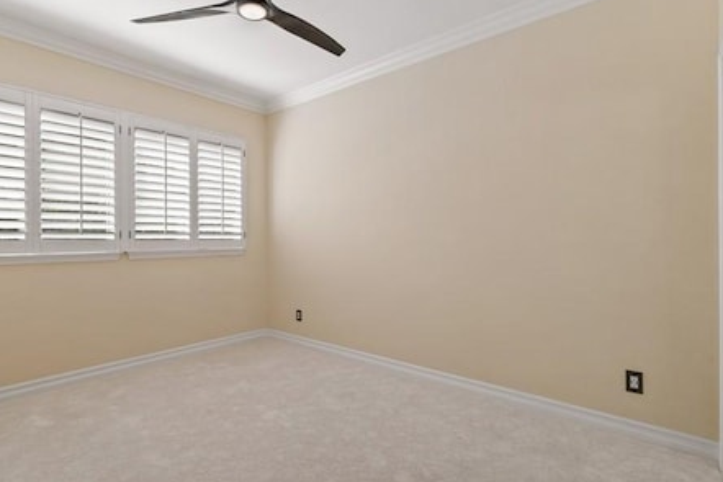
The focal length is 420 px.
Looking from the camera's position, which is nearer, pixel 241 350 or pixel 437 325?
pixel 437 325

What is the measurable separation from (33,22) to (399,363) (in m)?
3.77

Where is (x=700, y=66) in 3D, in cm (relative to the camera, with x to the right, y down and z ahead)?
(172, -90, 240)

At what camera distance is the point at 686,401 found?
7.96ft

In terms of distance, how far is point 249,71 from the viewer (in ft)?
12.4

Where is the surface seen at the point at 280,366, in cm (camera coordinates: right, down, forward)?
(-72, 109, 355)

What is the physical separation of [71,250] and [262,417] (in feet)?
6.49

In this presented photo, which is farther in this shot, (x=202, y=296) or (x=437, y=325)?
(x=202, y=296)

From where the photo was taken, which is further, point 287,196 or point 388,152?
point 287,196

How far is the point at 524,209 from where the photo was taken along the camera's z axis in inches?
117

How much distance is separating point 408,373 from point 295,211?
6.54ft

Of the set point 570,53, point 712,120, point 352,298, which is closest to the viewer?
point 712,120

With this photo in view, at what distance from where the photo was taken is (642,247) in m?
2.56

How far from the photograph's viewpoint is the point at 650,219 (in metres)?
2.54

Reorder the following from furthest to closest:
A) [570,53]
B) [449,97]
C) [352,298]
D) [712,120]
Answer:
[352,298] → [449,97] → [570,53] → [712,120]

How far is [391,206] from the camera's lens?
12.0ft

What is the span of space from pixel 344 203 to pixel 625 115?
7.23 ft

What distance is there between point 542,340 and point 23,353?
3.59 metres

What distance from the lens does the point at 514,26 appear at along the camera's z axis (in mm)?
2995

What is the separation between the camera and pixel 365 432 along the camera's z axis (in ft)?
7.95

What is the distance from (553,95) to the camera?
2.85 metres

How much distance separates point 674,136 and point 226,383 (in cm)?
323

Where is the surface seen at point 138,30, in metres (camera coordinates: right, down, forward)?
(-1.66, -1.56, 2.93)
